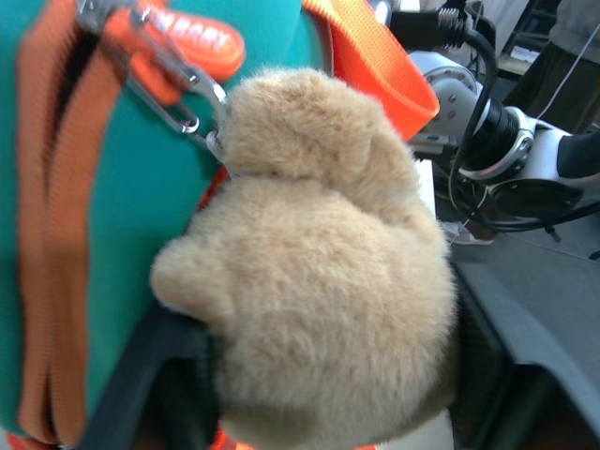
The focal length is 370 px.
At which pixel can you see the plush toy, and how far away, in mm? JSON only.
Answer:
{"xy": [319, 308], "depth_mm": 64}

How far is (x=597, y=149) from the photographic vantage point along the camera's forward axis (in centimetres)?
26.5

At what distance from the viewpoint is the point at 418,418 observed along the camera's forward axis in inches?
2.80

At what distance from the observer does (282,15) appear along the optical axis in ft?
0.279

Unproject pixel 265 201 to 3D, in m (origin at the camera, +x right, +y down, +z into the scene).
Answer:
(-0.006, -0.005, 0.071)

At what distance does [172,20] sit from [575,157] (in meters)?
0.311

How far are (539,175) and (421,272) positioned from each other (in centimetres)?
27.8

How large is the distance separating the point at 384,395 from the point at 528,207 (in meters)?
0.309

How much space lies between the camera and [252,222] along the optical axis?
2.69 inches

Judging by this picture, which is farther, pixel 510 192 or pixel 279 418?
pixel 510 192

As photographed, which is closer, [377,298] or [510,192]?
[377,298]

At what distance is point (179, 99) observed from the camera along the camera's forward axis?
0.245ft

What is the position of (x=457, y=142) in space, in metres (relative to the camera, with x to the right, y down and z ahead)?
(0.120, -0.065, 0.281)

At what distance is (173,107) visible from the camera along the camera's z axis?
7.5 centimetres

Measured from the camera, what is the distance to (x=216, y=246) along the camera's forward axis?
65 mm

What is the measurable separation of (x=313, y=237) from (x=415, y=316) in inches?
0.96

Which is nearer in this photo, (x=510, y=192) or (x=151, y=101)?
(x=151, y=101)

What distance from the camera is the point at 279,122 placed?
0.231ft
